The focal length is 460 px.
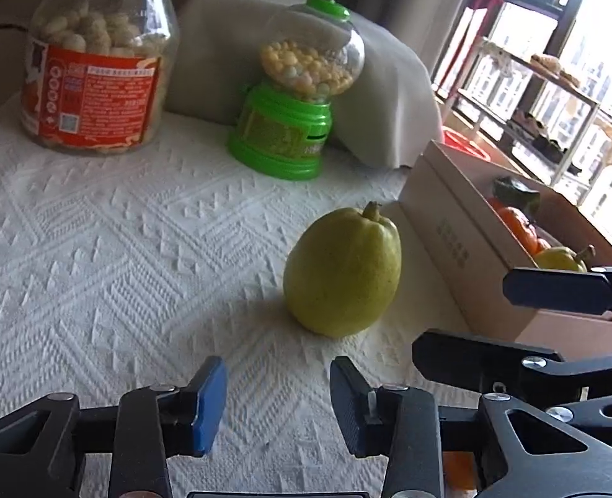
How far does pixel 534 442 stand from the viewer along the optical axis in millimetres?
78

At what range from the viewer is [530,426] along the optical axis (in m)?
0.081

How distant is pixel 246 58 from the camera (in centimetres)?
38.2

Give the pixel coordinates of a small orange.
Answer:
(459, 469)

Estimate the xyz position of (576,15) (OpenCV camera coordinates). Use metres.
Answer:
(1.577, -1.332, 2.095)

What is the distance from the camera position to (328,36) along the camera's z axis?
13.41 inches

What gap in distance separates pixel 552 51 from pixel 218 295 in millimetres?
2751

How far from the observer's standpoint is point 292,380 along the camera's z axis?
0.707 ft

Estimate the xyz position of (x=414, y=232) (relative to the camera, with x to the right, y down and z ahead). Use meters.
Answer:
(0.092, -0.014, 0.388)

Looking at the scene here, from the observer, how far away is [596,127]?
71.11 inches

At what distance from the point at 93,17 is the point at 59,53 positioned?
3.4cm

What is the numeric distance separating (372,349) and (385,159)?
221 mm

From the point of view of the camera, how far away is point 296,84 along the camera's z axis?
345mm

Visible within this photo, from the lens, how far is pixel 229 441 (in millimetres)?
176

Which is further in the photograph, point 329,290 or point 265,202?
point 265,202

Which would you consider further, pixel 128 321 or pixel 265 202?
pixel 265 202

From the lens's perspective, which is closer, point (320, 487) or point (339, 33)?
point (320, 487)

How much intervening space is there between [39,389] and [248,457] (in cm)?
8.9
